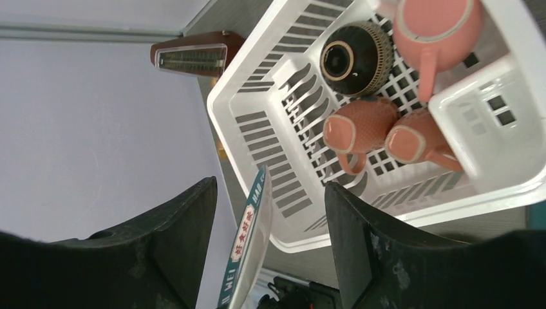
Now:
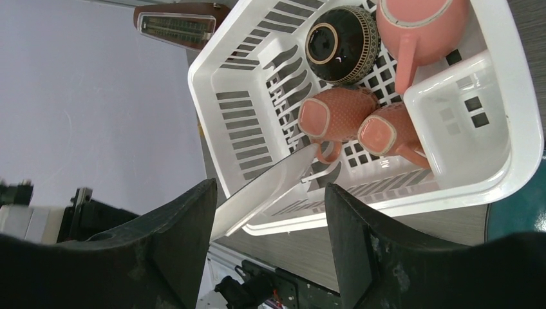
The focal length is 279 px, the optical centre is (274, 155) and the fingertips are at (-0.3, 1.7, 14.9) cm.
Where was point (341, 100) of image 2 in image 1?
[363, 113]
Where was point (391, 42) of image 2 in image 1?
[411, 56]
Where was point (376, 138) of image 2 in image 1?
[405, 147]
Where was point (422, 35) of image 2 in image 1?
[443, 47]
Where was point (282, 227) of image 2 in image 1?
[317, 243]
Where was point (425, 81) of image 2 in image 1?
[449, 88]
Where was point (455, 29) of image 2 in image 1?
[473, 37]
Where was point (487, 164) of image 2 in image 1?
[526, 162]
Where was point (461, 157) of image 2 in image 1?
[496, 157]
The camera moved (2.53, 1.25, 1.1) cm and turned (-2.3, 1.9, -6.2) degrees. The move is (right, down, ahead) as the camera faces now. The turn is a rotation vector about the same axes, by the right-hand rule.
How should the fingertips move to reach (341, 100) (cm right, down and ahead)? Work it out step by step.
In image 1: (363, 113)
Lens distortion: small
Corrected for the turn = (363, 113) rotated by (2.3, -1.9, 6.2) degrees = (358, 111)
Disparity in x = 358 − 341 = 17 px
Pixels from centre = 358 − 274 = 84 px
Depth = (focal length × move right − pixels from centre × move ahead) ÷ disparity = (279 × 2.53 − 84 × 1.1) ÷ 17 = (705.87 − 92.4) ÷ 17 = 613.47 ÷ 17 = 36.1 cm
Right of the camera = (x − centre x) × depth ÷ focal length = (341 − 274) × 36.1 ÷ 279 = 8.7 cm
Down from the camera = (y − centre y) × depth ÷ focal length = (100 − 155) × 36.1 ÷ 279 = -7.1 cm
From the fingertips = (right, down, depth) − fingertips = (8.7, -7.1, 36.1) − (-0.3, 1.7, 14.9) = (9.0, -8.8, 21.2) cm
Between the fingers? no
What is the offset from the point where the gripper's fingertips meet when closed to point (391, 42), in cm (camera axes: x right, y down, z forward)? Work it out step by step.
In image 1: (411, 56)
Lens distortion: small
Corrected for the turn = (411, 56) rotated by (2.3, -1.9, 6.2) degrees = (412, 60)
Disparity in x = 412 − 391 = 21 px
Pixels from centre = 412 − 274 = 138 px
Depth = (focal length × move right − pixels from centre × move ahead) ÷ disparity = (279 × 2.53 − 138 × 1.1) ÷ 21 = (705.87 − 151.8) ÷ 21 = 554.07 ÷ 21 = 26.4 cm
Right of the camera = (x − centre x) × depth ÷ focal length = (391 − 274) × 26.4 ÷ 279 = 11.1 cm
Down from the camera = (y − centre y) × depth ÷ focal length = (42 − 155) × 26.4 ÷ 279 = -10.7 cm
From the fingertips = (right, down, depth) − fingertips = (11.1, -10.7, 26.4) − (-0.3, 1.7, 14.9) = (11.4, -12.4, 11.5) cm
Between the fingers? no
